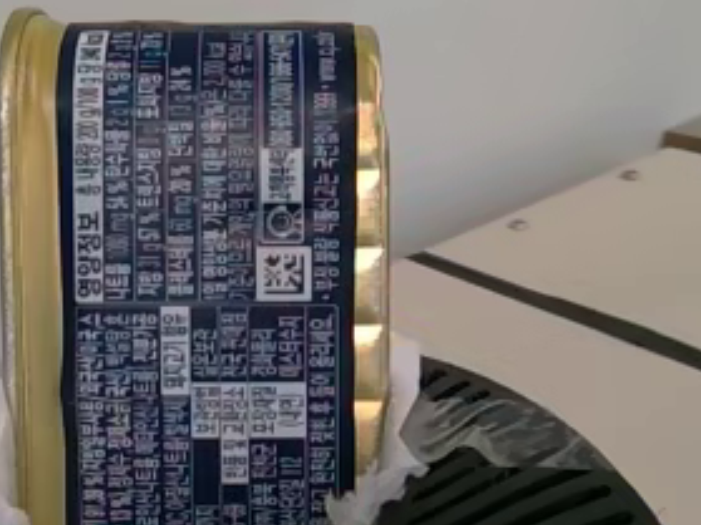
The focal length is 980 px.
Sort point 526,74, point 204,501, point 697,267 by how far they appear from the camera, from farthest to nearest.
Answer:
1. point 526,74
2. point 697,267
3. point 204,501

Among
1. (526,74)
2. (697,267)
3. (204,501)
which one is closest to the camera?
(204,501)

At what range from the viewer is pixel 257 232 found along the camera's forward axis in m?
0.114

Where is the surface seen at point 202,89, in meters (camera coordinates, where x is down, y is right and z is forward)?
(-0.020, -0.017, 0.115)

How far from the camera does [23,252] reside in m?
0.111

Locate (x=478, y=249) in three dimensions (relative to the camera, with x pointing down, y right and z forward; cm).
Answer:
(-0.7, 8.9, 70.5)

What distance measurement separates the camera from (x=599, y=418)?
527 mm

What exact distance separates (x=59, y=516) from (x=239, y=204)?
4.2 cm

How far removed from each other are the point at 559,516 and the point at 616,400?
0.463 meters

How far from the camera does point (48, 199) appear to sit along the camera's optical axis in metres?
0.112

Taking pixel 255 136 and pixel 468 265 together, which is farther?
pixel 468 265

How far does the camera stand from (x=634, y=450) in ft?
1.648

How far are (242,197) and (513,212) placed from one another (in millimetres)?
724

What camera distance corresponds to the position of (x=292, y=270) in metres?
0.114

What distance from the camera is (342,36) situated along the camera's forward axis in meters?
0.117

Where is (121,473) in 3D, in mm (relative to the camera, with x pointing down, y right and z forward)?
(25, -27, 112)

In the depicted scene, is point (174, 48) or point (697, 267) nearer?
point (174, 48)

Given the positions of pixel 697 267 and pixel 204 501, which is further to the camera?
pixel 697 267

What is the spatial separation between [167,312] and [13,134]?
27 mm

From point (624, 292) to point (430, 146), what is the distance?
190 mm

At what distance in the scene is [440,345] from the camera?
0.597 metres

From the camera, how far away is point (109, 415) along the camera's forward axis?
11.2 cm

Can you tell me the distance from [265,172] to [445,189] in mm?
667
